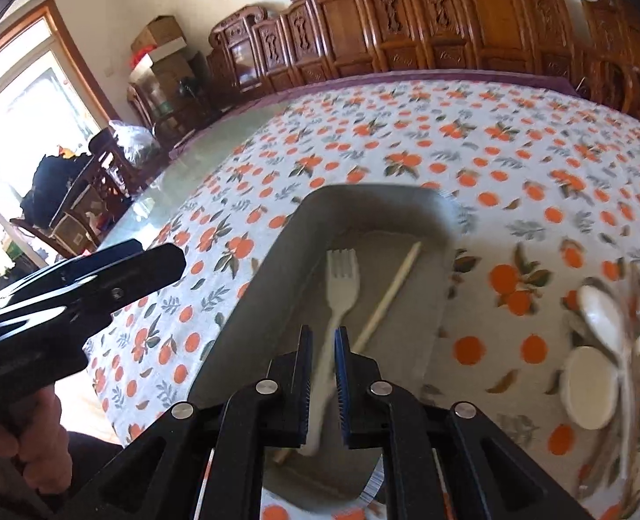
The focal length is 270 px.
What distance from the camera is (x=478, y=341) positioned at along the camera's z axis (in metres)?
0.152

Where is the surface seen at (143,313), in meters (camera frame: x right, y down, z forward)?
(-0.231, 0.069, 0.297)

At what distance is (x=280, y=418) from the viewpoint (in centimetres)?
6.9

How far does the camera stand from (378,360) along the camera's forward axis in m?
0.170

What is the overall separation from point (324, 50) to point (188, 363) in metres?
1.445

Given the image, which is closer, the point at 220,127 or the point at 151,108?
the point at 220,127

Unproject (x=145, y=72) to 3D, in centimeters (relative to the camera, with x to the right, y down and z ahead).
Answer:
(-118.8, -129.2, 123.0)

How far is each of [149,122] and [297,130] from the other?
63.34 inches

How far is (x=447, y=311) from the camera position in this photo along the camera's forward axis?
0.570ft

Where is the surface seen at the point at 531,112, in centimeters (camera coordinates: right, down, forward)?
(34.6, -24.7, 29.5)

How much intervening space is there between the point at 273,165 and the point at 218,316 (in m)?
0.266

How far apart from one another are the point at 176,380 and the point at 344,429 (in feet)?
0.713

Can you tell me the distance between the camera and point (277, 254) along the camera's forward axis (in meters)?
0.199

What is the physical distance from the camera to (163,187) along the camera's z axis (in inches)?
23.67

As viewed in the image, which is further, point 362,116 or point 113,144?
point 113,144

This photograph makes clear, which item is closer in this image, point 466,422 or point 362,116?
point 466,422

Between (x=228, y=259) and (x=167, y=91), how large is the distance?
1813 millimetres

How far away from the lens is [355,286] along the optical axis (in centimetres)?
20.6

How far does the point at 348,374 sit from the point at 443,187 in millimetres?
231

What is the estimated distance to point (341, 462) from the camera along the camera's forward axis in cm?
13.3

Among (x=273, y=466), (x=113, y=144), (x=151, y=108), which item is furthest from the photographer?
(x=151, y=108)

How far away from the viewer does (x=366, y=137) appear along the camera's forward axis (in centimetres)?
37.2

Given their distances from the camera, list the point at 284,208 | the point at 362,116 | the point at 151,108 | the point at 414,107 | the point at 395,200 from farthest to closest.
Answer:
1. the point at 151,108
2. the point at 362,116
3. the point at 414,107
4. the point at 284,208
5. the point at 395,200
